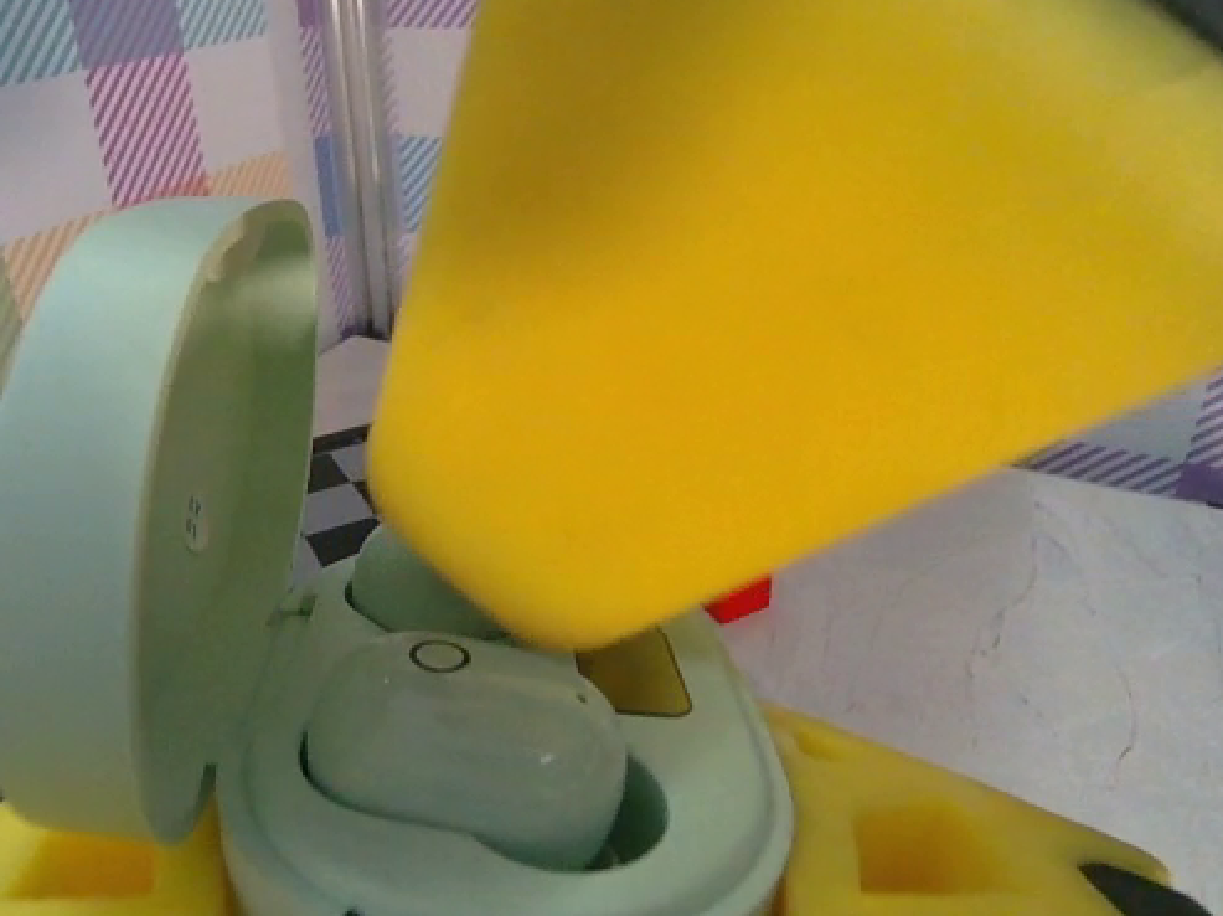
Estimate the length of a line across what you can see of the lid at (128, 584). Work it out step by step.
True size ≈ 3.7 cm
Endpoints: (95, 829), (182, 202)
Apparent size = √((182 - 95)² + (829 - 202)²) = 633 px
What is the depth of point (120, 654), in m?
0.046
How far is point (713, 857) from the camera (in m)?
0.055
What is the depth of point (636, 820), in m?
0.062
